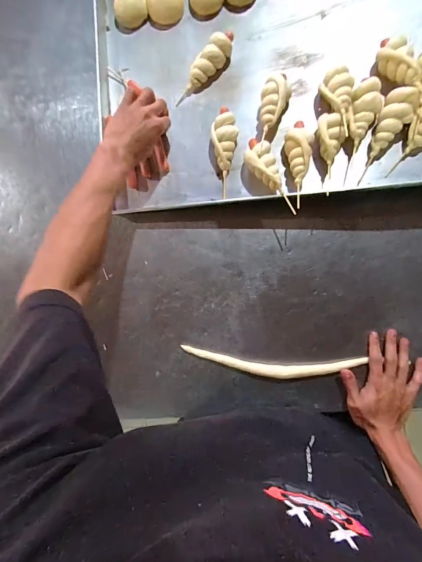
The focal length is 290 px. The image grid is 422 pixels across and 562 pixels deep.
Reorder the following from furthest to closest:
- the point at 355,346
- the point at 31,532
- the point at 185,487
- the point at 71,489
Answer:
the point at 355,346 > the point at 185,487 > the point at 71,489 > the point at 31,532

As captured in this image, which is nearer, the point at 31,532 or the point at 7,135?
the point at 31,532

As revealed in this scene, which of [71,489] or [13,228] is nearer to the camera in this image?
[71,489]

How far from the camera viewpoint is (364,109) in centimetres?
44.8

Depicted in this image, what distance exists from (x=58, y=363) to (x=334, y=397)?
1.553 ft

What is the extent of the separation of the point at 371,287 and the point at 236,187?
0.304 meters

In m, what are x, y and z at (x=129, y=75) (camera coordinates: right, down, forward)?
(-0.156, -0.392, 0.551)

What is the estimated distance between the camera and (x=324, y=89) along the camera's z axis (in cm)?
46.0

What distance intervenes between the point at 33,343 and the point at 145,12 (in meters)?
0.624

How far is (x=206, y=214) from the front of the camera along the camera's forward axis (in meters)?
0.538

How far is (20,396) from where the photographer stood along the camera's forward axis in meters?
0.206

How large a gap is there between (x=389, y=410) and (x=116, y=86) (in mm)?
766

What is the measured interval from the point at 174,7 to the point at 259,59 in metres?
0.189

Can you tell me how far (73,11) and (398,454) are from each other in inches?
37.65

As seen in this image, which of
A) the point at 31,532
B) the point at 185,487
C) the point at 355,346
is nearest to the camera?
the point at 31,532

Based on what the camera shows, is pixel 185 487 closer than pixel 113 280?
Yes

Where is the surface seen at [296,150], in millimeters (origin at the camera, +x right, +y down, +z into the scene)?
(136, -209, 462)

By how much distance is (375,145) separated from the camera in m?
0.460

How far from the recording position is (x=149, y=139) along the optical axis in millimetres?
453

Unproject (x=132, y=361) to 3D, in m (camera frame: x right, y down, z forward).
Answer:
(-0.151, 0.155, 0.558)

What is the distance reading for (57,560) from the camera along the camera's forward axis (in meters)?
0.143

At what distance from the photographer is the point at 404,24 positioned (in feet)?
1.539

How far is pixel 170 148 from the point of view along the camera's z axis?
0.539 m
